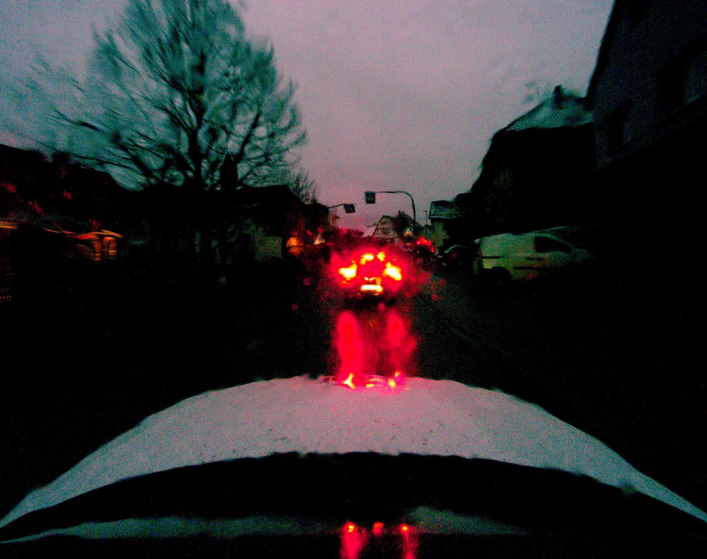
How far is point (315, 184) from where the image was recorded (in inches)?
1125

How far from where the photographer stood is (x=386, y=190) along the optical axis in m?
27.0

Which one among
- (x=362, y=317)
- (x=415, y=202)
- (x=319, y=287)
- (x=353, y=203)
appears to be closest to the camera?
(x=362, y=317)

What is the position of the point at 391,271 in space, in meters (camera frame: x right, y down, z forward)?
(1.11, -0.23, 9.69)

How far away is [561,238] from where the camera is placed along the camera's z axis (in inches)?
432

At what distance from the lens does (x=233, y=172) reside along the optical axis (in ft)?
39.0

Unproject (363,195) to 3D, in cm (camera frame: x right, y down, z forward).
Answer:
(82, -680, 2711)

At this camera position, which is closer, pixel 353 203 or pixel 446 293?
pixel 446 293

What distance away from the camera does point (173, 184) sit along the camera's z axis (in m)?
10.6

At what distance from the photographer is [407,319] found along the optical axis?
291 inches

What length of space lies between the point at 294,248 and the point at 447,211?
79.0 ft

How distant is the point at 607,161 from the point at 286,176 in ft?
40.7

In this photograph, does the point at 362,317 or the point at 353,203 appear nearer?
the point at 362,317

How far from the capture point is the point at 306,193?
26.4 m

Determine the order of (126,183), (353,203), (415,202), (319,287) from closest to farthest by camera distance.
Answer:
(126,183) → (415,202) → (353,203) → (319,287)

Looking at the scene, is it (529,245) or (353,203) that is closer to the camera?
(529,245)

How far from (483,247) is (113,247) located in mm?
12629

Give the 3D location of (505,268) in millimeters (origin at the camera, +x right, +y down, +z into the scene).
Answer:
(5073, -381, 11328)

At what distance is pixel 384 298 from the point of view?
9.53 meters

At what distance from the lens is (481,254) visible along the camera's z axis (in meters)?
11.1

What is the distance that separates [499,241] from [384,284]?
4.61 meters

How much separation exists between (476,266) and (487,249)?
0.86 metres

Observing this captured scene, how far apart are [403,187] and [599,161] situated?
1556 cm
